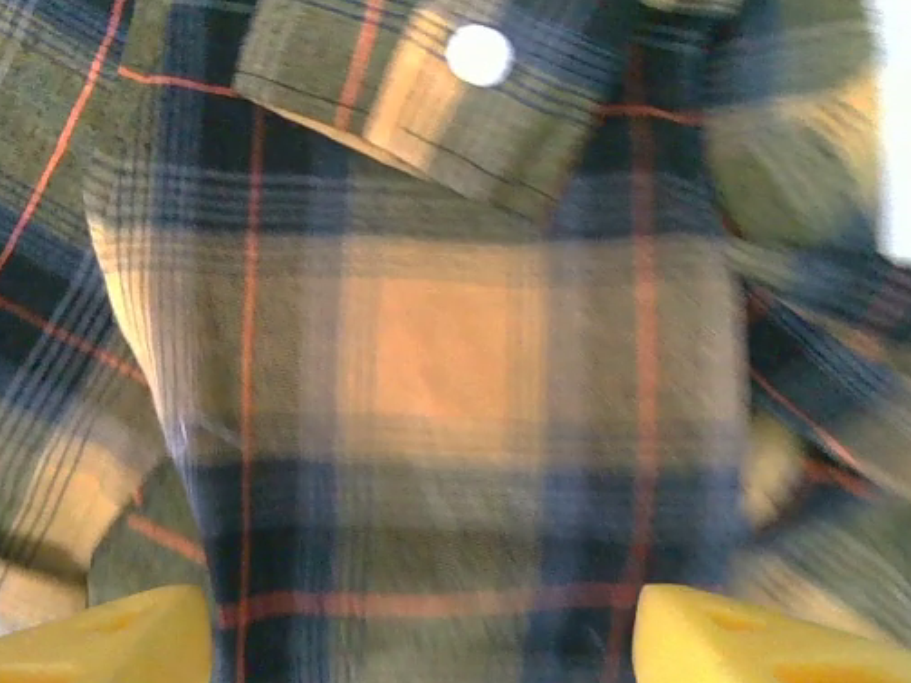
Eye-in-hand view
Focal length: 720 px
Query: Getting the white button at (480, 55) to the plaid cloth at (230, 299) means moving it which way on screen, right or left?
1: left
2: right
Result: 1
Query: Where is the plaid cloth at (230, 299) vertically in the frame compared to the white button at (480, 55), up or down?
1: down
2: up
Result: 1
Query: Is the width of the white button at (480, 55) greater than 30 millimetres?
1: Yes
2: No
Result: 2
